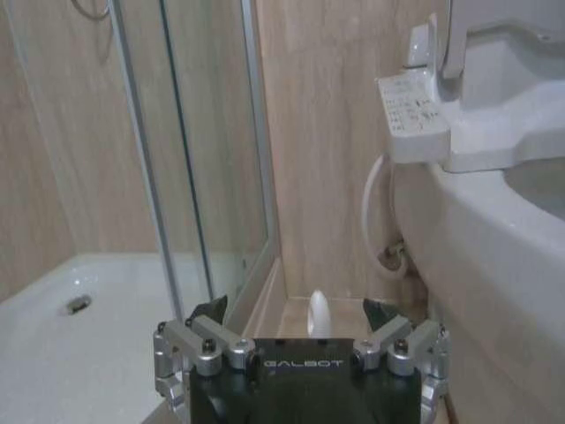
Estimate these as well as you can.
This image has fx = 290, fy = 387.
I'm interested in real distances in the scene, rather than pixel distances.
Operator: What distance is there between the spot at pixel (81, 232) and the spot at pixel (556, 305)? A rough figure will do. Spell it out.
Robot: one hundred twenty-seven centimetres
Operator: Along the viewing direction, how far away is the spot at pixel (95, 222)? A rough figure will do. Spell it out.
Robot: one hundred three centimetres
Operator: Can you tell me which is farther away, the spot at pixel (394, 108) or the spot at pixel (271, 119)?
Robot: the spot at pixel (271, 119)
Operator: How far into the scene is the spot at pixel (124, 270), counting from the camera? A rough figure will do. Spell it out.
Robot: ninety-four centimetres
Operator: Camera-to-spot at pixel (259, 208) range? A rough figure will do. Spell it out.
Robot: eighty-five centimetres
Operator: Is the spot at pixel (556, 305) more in the foreground than the spot at pixel (81, 232)?
Robot: yes
